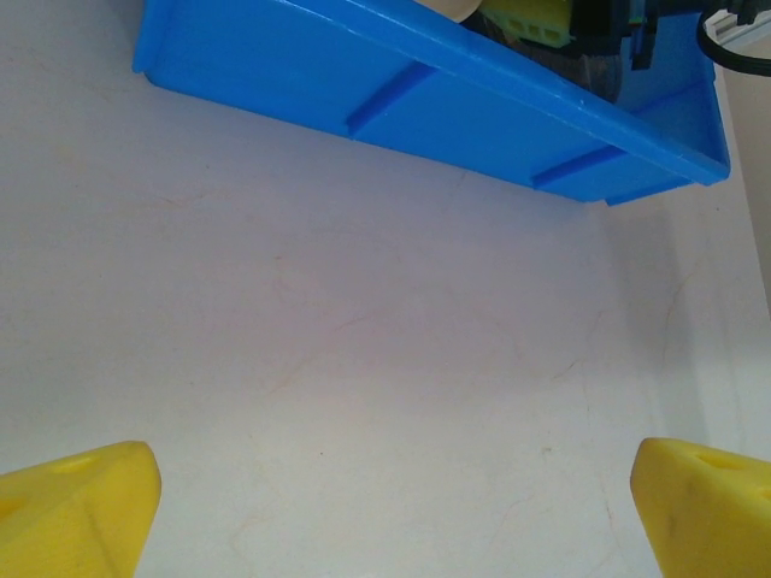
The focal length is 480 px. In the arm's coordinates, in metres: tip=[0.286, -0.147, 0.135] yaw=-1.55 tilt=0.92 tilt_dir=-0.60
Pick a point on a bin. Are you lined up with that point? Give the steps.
Bin: pixel (383, 72)
Spot straight below the gripper: (211, 440)
Offset right in the image ≈ 0.036 m
Offset up in the image ≈ 0.140 m
Image right, in the arm's axes = (cos(yaw), sin(yaw)) = (cos(-1.55), sin(-1.55)) = (0.021, -1.000)
Image up, in the arm's axes = (-sin(yaw), cos(yaw)) = (1.000, 0.021)
Move = offset right × image right + offset up × image up = 0.036 × (0.021, -1.000) + 0.140 × (1.000, 0.021) = (0.141, -0.033) m
Target = tip + move = (0.286, -0.147) + (0.141, -0.033) = (0.427, -0.180) m
Length of the move = √(0.141² + (-0.033)²) = 0.145 m
Lined up (within 0.02 m)? 0.145 ≥ 0.02, so no
